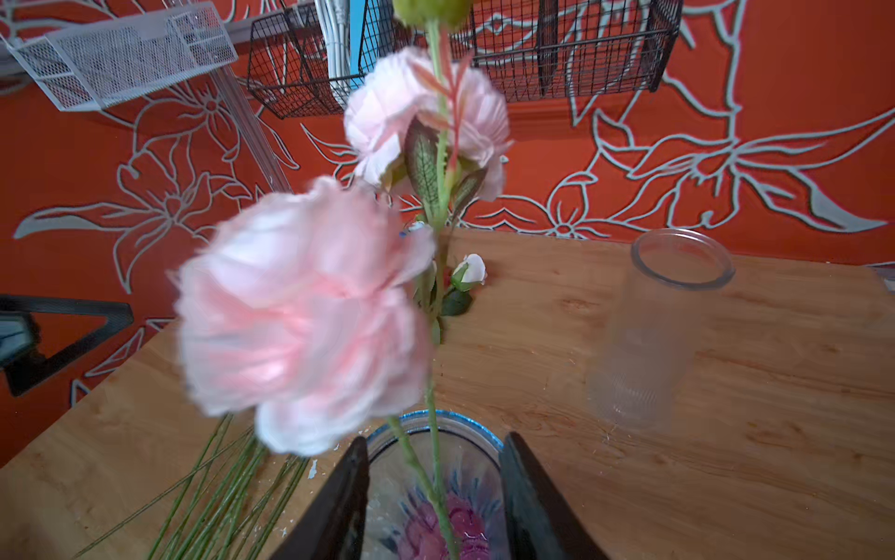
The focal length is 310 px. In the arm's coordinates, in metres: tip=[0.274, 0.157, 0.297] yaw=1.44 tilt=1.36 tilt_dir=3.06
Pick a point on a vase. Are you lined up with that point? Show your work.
Vase: at (402, 533)
Spot straight below the gripper: (433, 449)
Gap right in the image ≈ -0.041 m
Gap up in the image ≈ 0.007 m, ignoring height (the point only appears below the landing spot because of the viewpoint)
Image right, in the arm's axes = (cos(yaw), sin(yaw)) = (cos(1.44), sin(1.44)) = (0.130, 0.991)
Image up, in the arm's axes = (-sin(yaw), cos(yaw)) = (-0.991, 0.130)
Move = gap right × image right + gap up × image up = -0.041 × (0.130, 0.991) + 0.007 × (-0.991, 0.130) = (-0.012, -0.040) m
New position = tip + move = (0.274, 0.157) + (-0.012, -0.040) = (0.262, 0.117) m
Distance to move = √((-0.012)² + (-0.040)²) = 0.042 m
Lined up (within 0.02 m)? 0.042 ≥ 0.02, so no
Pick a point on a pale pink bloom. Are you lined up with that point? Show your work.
Pale pink bloom: at (393, 96)
Spot straight below the gripper: (433, 449)
Gap right in the image ≈ 0.000 m
Gap up in the image ≈ 0.084 m
Image right, in the arm's axes = (cos(yaw), sin(yaw)) = (cos(1.44), sin(1.44)) = (0.130, 0.991)
Image up, in the arm's axes = (-sin(yaw), cos(yaw)) = (-0.991, 0.130)
Move = gap right × image right + gap up × image up = 0.000 × (0.130, 0.991) + 0.084 × (-0.991, 0.130) = (-0.083, 0.011) m
New position = tip + move = (0.274, 0.157) + (-0.083, 0.011) = (0.191, 0.168) m
Distance to move = √((-0.083)² + 0.011²) = 0.084 m
Lined up (within 0.02 m)? 0.084 ≥ 0.02, so no
